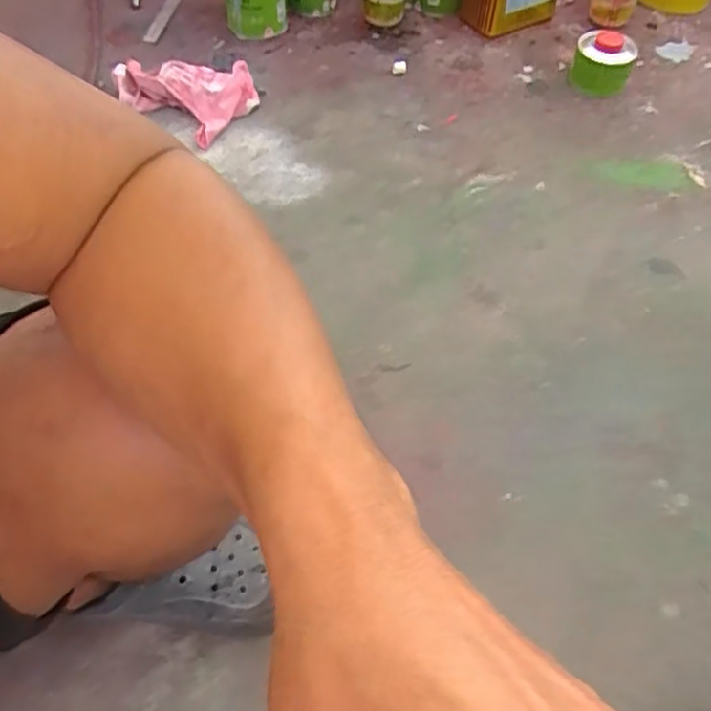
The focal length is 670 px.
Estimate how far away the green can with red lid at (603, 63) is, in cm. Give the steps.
Edge pixels: (571, 62), (635, 62)
Actual span ≈ 11.2 cm
Span in pixels = 635 − 571 = 64 px
Depth = focal length × actual span / span in pixels = 670 × 11.2 / 64 = 117.2 cm
